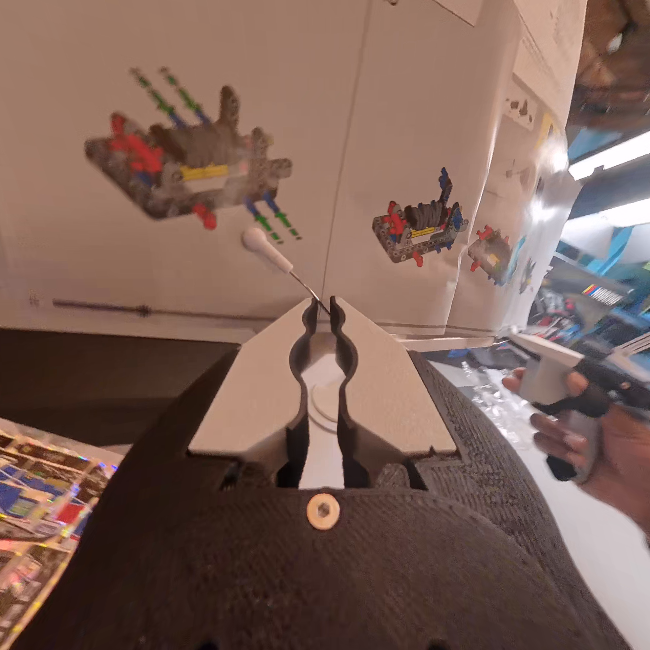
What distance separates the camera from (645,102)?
3.723 m

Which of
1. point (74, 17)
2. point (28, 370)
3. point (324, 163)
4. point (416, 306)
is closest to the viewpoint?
point (74, 17)

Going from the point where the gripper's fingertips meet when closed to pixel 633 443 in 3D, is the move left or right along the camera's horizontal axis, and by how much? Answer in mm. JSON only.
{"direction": "right", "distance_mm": 280}

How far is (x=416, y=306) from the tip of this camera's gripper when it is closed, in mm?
77

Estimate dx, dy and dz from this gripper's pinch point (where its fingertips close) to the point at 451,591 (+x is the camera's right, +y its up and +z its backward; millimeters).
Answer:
(19, -55, 111)

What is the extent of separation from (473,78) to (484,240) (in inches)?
4.27

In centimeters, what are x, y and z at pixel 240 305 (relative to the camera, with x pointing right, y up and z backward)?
(-4.3, 1.0, -13.8)

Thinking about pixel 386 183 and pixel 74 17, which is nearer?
pixel 74 17

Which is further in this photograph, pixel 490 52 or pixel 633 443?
pixel 633 443

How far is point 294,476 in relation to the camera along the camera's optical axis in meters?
0.249

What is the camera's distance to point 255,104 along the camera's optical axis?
0.382 feet

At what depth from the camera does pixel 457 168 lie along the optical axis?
17.4cm

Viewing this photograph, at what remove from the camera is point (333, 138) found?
13.5cm

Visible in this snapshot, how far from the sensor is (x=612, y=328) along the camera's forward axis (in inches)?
150.38

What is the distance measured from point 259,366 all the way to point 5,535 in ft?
0.699

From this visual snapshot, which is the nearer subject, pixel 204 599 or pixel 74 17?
pixel 204 599

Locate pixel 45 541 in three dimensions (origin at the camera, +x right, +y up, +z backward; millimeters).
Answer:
(-168, -130, -165)

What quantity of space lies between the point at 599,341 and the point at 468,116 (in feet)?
2.954

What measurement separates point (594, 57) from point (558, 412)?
5794mm

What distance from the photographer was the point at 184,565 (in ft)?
0.142

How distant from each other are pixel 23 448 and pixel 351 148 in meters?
0.297

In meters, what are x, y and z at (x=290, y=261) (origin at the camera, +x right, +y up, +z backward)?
(-0.018, 0.033, -0.144)

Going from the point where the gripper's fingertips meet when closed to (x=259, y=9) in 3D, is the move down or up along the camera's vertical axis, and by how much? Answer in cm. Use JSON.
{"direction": "up", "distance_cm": 10.9}

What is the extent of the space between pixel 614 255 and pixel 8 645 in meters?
0.869

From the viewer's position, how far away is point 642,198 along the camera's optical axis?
0.358 m

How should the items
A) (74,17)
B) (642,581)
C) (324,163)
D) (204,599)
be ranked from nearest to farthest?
(204,599) < (74,17) < (324,163) < (642,581)

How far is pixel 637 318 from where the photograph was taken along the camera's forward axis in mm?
4332
